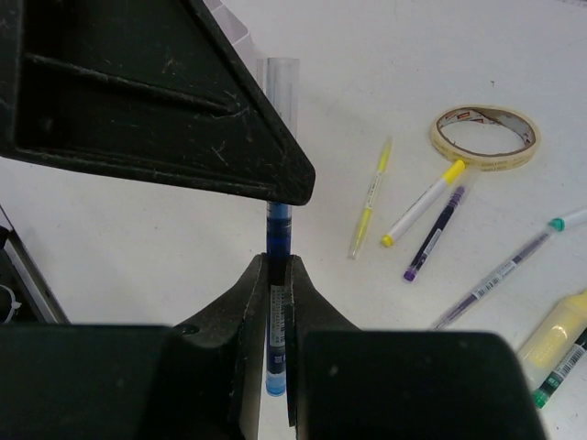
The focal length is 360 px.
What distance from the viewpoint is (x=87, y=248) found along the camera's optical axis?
0.43m

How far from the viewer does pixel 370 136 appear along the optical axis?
42.1cm

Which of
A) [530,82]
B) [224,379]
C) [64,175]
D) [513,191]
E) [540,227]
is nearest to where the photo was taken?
[224,379]

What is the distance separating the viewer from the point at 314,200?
0.40m

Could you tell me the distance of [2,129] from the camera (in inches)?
3.21

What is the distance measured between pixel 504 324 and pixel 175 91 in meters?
0.32

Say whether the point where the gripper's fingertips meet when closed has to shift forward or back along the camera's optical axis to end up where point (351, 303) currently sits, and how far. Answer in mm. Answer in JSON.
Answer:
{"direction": "forward", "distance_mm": 186}

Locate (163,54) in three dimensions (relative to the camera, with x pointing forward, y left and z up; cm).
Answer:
(9.5, 3.5, 4.6)

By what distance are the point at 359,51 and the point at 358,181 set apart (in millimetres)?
215

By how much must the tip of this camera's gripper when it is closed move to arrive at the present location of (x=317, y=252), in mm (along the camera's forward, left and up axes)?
(217, -31, -11)

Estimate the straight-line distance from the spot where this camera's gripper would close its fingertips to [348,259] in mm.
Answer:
216

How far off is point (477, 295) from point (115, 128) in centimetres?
30.9

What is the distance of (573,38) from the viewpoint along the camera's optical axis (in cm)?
42.8

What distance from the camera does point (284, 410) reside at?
11.99 inches

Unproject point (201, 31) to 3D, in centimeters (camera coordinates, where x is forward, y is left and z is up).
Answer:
(9.6, 2.5, 5.2)

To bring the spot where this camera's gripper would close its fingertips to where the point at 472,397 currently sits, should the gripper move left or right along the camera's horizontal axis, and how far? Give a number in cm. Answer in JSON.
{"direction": "right", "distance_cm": 2.1}

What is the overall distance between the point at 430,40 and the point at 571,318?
37.5cm

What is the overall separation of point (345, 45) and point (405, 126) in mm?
174

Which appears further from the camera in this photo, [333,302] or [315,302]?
[333,302]

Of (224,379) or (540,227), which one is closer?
(224,379)

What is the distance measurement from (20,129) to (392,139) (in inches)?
14.98

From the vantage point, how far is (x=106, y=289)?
0.40 m

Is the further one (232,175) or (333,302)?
(333,302)

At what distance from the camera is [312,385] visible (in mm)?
42

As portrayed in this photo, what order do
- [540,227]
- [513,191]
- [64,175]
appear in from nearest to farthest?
1. [540,227]
2. [513,191]
3. [64,175]

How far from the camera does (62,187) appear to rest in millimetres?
488

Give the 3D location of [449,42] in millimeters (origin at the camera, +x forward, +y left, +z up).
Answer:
(466, -204, 240)
